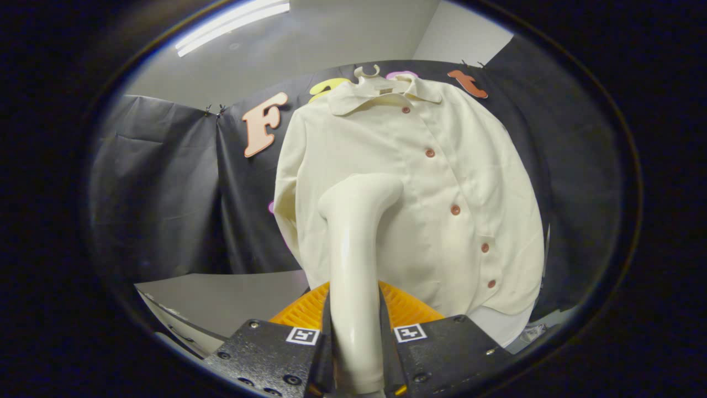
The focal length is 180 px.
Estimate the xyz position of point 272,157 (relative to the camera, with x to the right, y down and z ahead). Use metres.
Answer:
(-0.343, -0.226, 0.648)

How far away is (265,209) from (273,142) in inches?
12.52

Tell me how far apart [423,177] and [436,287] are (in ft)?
0.576

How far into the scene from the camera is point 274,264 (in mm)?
645

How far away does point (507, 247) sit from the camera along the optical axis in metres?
0.201

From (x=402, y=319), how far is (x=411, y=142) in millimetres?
254

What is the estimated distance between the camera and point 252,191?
0.648 meters

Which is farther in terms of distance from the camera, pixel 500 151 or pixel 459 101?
pixel 459 101

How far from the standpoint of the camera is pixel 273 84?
0.716m

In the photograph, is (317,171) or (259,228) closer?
(317,171)

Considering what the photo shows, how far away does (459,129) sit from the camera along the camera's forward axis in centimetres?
25.8

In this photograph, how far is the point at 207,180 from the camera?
0.576 meters

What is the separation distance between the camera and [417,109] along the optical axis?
264 mm

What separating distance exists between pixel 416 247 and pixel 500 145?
0.267 m

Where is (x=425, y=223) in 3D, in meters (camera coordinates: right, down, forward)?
(0.090, 0.025, 0.226)

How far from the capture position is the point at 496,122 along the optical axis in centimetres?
24.3

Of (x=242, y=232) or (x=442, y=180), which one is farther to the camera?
(x=242, y=232)

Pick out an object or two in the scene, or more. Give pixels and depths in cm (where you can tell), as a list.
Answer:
- cream garment steamer (356,237)
- cream button-up shirt (436,188): 23.3 cm
- grey tabletop (221,298)
- pale hanger (362,76)
- ceiling light (232,25)
